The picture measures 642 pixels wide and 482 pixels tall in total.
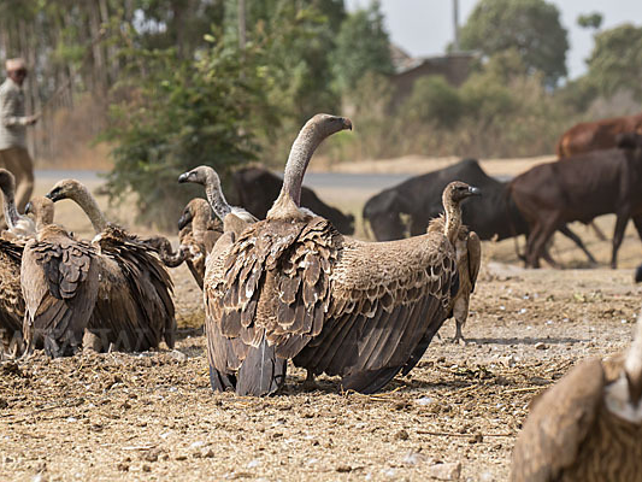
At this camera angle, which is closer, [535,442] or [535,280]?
[535,442]

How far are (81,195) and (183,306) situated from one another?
234cm

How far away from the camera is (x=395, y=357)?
33.7 ft

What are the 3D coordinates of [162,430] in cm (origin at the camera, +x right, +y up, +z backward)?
(-72, -86, -914)

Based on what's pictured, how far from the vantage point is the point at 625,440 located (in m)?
6.20

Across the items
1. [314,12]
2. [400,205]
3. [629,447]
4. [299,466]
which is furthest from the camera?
[314,12]

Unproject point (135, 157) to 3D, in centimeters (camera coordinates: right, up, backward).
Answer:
(-274, 124, -2978)

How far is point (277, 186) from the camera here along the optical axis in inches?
1063

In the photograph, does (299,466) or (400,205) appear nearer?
(299,466)

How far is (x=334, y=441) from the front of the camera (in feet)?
28.5

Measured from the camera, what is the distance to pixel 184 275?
71.6 ft

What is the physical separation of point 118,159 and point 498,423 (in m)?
21.3

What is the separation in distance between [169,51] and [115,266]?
653 inches

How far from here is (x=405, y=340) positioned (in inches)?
409

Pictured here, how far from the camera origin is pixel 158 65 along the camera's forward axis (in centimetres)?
4404

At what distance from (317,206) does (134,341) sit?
13.2m

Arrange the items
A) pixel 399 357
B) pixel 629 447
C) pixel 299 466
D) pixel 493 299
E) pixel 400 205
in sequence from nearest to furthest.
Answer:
pixel 629 447
pixel 299 466
pixel 399 357
pixel 493 299
pixel 400 205

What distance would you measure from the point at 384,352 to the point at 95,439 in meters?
1.91

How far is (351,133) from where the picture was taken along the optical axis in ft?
219

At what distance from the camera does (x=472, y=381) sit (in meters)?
11.3

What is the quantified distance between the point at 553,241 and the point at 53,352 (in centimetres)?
1932

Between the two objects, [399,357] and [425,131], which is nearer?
[399,357]

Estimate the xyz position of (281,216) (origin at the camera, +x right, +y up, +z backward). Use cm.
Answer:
(-22, 14, -1127)
